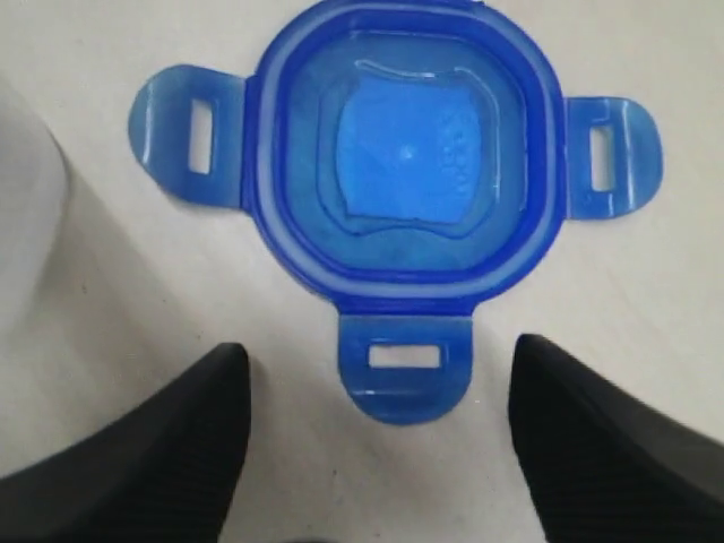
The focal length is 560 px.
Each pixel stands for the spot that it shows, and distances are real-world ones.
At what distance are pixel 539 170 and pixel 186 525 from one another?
0.390ft

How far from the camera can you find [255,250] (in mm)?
142

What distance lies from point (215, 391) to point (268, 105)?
78 mm

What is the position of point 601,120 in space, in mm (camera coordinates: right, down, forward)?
(68, -36, 158)

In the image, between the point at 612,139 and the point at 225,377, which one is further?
the point at 612,139

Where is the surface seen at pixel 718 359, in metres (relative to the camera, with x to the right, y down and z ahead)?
(0.098, 0.030, 0.154)

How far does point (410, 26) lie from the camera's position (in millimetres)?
152

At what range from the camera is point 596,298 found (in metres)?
0.15

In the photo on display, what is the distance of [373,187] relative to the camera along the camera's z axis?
5.82 inches

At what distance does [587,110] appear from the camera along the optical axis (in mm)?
158

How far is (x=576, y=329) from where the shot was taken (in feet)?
0.49

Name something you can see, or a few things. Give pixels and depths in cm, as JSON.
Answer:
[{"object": "glossy blue lid", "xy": [402, 147], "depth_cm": 15.1}]

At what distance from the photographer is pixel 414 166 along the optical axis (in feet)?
0.49

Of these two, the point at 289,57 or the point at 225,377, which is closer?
the point at 225,377

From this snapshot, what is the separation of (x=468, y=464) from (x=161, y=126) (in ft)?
0.37

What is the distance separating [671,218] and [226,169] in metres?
0.12

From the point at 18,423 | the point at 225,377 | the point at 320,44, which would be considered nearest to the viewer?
the point at 225,377

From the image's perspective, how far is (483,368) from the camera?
145 mm
